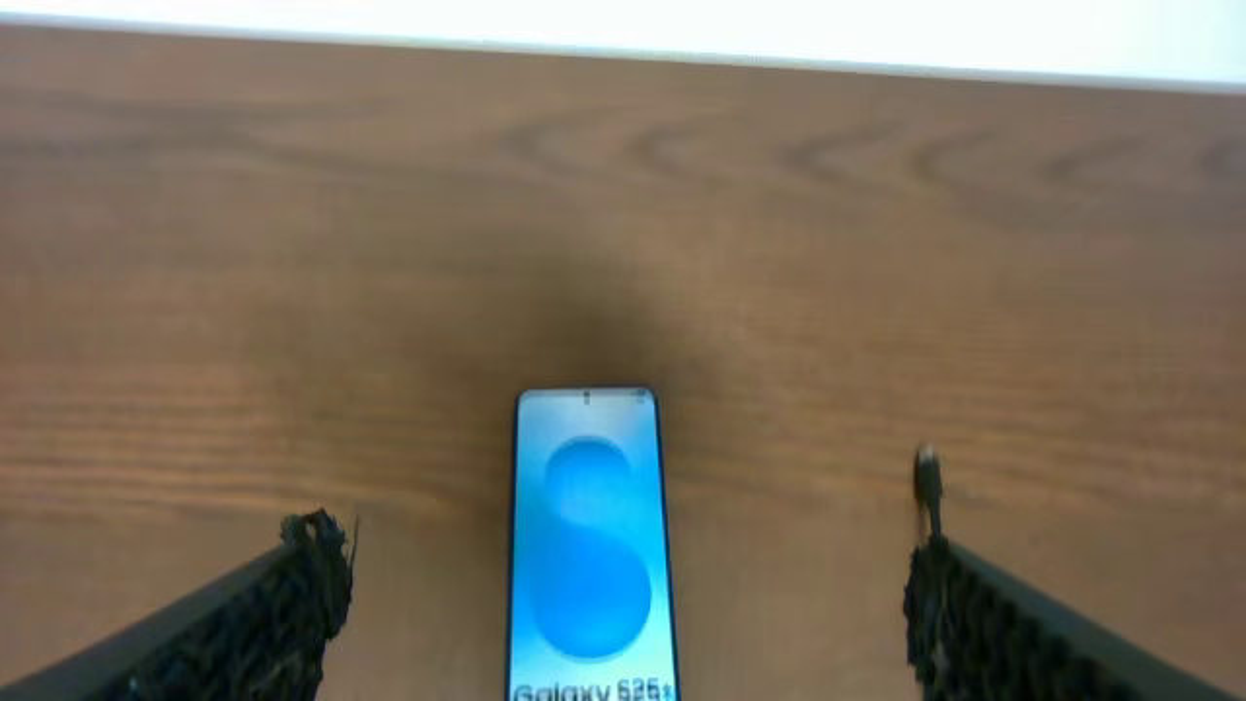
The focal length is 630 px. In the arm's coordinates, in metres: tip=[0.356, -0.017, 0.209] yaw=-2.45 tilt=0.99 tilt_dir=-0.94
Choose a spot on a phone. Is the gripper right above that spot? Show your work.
Phone: pixel (590, 635)
Going straight down, the gripper lands at: (576, 669)
Gap right in the picture ≈ 0.006 m
Gap up in the picture ≈ 0.013 m
Picture right, in the arm's axes = (cos(yaw), sin(yaw)) = (cos(-2.45), sin(-2.45)) = (-0.770, -0.638)
Picture up, in the arm's axes = (-sin(yaw), cos(yaw)) = (0.638, -0.770)
Move = gap right × picture right + gap up × picture up = 0.006 × (-0.770, -0.638) + 0.013 × (0.638, -0.770) = (0.004, -0.014) m
Goal = tip + move = (0.356, -0.017) + (0.004, -0.014) = (0.360, -0.031) m
Distance to move = √(0.004² + (-0.014)²) = 0.015 m
Lined up (within 0.02 m)? 0.015 < 0.02, so yes
